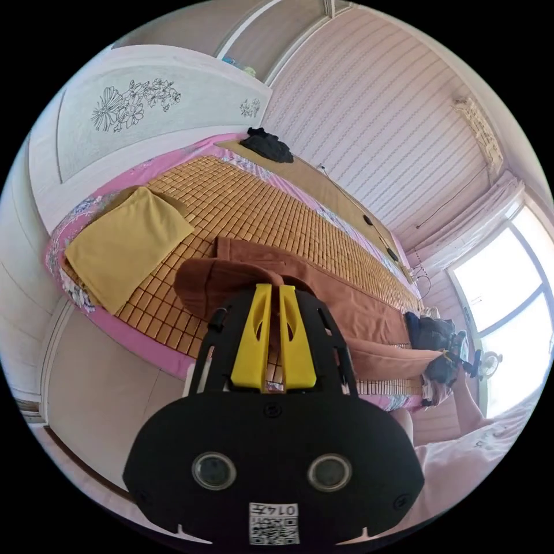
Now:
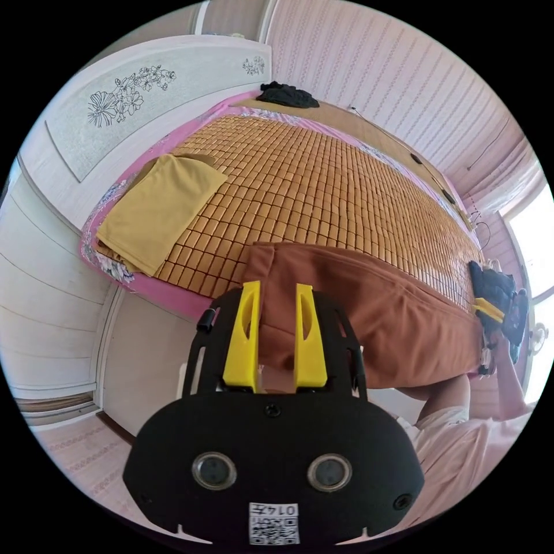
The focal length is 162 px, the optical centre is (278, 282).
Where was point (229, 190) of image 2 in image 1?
[193, 242]
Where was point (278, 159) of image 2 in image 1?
[242, 217]
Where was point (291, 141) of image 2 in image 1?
[257, 198]
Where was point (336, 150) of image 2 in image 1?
[295, 213]
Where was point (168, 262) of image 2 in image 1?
[129, 304]
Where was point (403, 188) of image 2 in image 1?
[348, 251]
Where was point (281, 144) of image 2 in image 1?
[248, 201]
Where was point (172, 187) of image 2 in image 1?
[143, 227]
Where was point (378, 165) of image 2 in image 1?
[330, 229]
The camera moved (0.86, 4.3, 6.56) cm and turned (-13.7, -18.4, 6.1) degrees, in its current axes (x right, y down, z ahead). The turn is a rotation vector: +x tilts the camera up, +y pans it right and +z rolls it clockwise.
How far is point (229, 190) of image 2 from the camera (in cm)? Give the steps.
Same point in image 1: (193, 242)
Lens distortion: too large to triangulate
Depth: about 37.8 cm
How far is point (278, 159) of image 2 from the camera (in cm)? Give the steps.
Same point in image 1: (242, 217)
Lens distortion: too large to triangulate
Depth: about 45.2 cm
